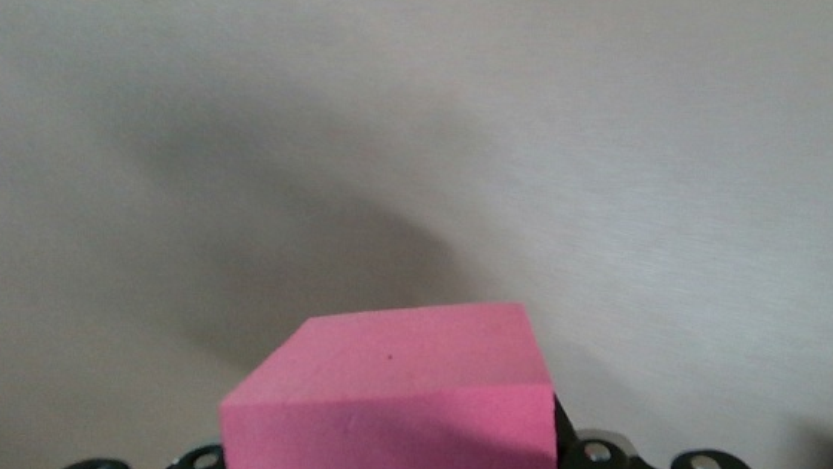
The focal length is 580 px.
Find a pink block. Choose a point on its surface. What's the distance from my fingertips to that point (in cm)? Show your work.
Where the fingertips would meet: at (419, 392), depth ≈ 16.4 cm
Pink block: at (399, 422), depth ≈ 10.1 cm
Ahead = object depth − fingertip depth = 10.1 − 16.4 = -6.3 cm
Right of the fingertips ≈ 0.1 cm
Down from the fingertips ≈ -1.8 cm
Total distance = √(ahead² + right² + down²) = √((-6.3)² + 0.1² + (-1.8)²) = 6.6 cm
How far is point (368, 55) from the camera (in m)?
0.219
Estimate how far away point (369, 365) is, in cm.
11.8
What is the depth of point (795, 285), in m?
0.220
